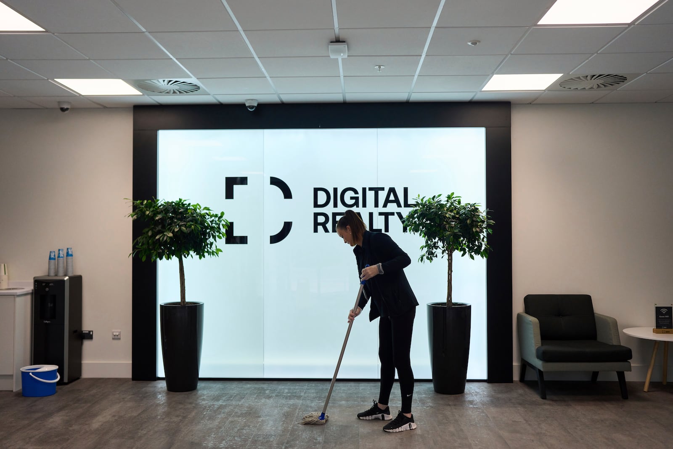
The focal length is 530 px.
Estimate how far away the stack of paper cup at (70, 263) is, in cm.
551.6
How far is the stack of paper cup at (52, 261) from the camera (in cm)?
549.2
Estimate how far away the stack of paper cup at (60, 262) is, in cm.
550.0
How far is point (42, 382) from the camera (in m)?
4.87
